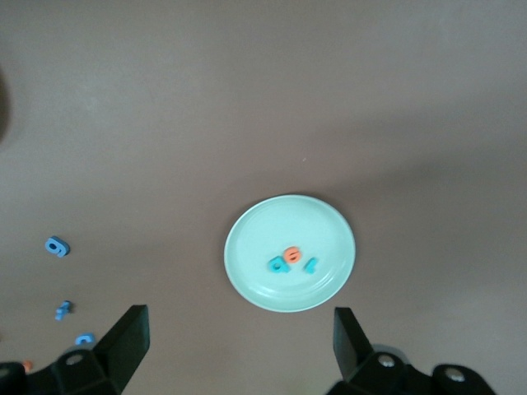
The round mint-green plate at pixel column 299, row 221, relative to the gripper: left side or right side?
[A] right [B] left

[A] right

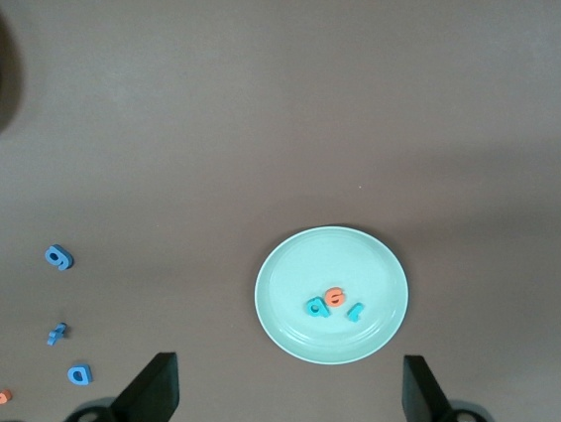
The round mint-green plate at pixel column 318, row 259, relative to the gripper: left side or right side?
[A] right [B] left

[A] right

